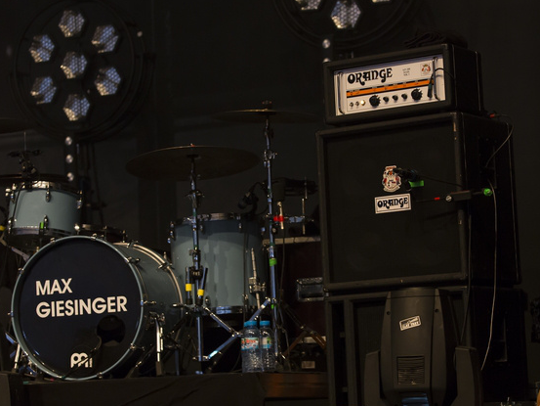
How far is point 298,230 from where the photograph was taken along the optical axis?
561 centimetres

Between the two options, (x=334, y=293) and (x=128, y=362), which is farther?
(x=128, y=362)

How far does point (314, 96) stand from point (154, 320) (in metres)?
1.92

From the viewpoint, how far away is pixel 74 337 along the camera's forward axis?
497cm

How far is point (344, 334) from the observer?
13.5 ft

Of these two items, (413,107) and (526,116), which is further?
(526,116)

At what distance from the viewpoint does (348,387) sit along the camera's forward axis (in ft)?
13.1

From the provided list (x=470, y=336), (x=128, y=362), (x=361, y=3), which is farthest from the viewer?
(x=361, y=3)

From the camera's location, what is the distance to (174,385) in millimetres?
4218

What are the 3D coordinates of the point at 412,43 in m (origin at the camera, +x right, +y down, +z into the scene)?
(0.62, -0.69, 4.25)

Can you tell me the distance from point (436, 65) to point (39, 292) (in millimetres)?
2370

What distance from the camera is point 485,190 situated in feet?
12.5

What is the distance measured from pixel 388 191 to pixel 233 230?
67.1 inches

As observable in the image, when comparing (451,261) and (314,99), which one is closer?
(451,261)

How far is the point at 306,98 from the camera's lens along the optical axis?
6140mm

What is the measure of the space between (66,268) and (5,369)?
97 cm

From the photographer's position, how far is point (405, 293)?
11.6 ft

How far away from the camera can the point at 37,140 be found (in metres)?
6.79

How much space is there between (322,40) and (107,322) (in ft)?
7.08

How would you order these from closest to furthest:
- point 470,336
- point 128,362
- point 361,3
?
point 470,336 < point 128,362 < point 361,3

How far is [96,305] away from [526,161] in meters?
2.51

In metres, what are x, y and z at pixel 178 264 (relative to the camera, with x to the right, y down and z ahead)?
(-0.52, 0.35, 5.64)

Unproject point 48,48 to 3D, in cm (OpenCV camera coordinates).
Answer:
(-151, -105, 677)
